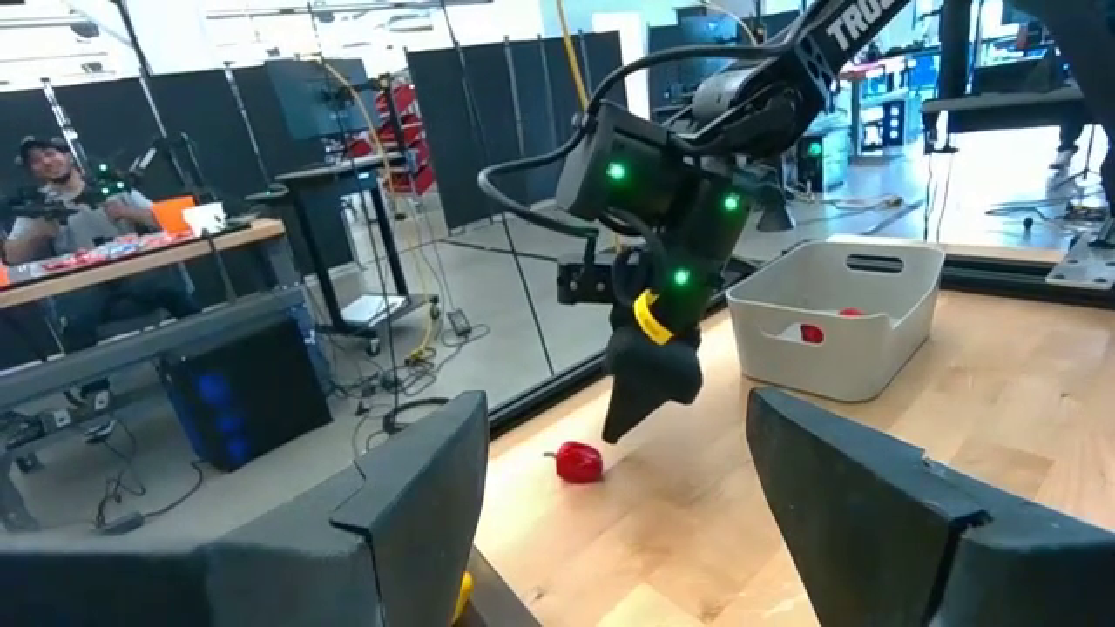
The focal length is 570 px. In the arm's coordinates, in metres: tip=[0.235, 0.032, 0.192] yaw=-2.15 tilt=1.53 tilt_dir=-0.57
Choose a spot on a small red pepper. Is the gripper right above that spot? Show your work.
Small red pepper: at (579, 460)
Spot straight below the gripper: below the image
Gap right in the image ≈ -0.028 m
Gap up in the image ≈ 0.270 m
Image right, in the arm's axes = (cos(yaw), sin(yaw)) = (cos(-2.15), sin(-2.15)) = (-0.547, -0.837)
Image up, in the arm's axes = (-sin(yaw), cos(yaw)) = (0.837, -0.547)
Move = gap right · image right + gap up · image up = -0.028 · (-0.547, -0.837) + 0.270 · (0.837, -0.547) = (0.241, -0.124) m
New position = tip + move = (0.235, 0.032) + (0.241, -0.124) = (0.476, -0.092) m
Distance to move = √(0.241² + (-0.124)²) = 0.271 m
Lined up (within 0.02 m)? 0.271 ≥ 0.02, so no
